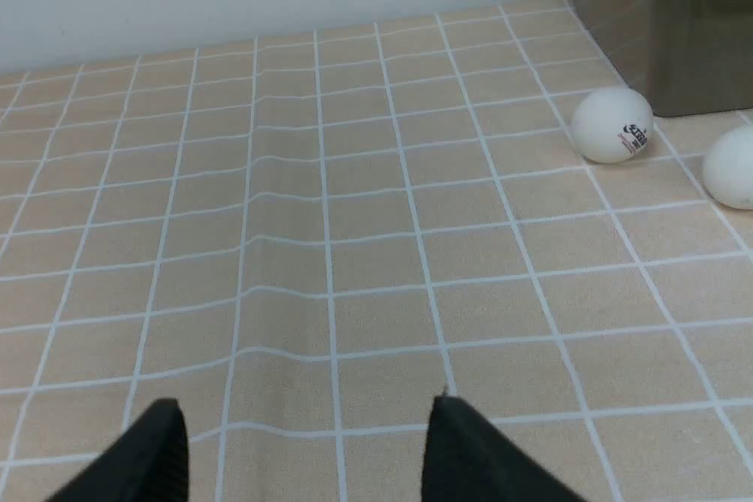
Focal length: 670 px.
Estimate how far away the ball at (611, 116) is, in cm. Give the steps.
True size: about 3.9 cm
Endpoints: (611, 87), (611, 163)
Size in pixels = 163 - 87 = 76 px
Distance = focal length * true size / size in pixels = 670 * 3.9 / 76 = 34.4 cm
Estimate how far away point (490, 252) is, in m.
0.34
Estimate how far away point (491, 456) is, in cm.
9.3
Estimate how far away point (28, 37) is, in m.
0.56
